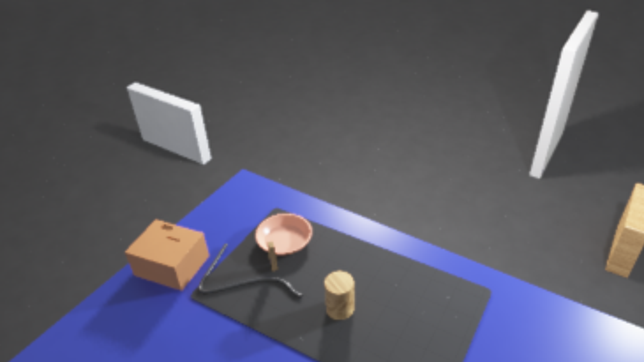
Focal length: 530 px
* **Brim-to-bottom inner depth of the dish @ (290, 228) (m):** 0.016 m
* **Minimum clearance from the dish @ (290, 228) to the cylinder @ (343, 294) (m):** 0.111 m
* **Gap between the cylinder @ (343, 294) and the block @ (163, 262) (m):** 0.238 m
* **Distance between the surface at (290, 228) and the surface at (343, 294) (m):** 0.230 m
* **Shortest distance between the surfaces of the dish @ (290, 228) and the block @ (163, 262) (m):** 0.086 m
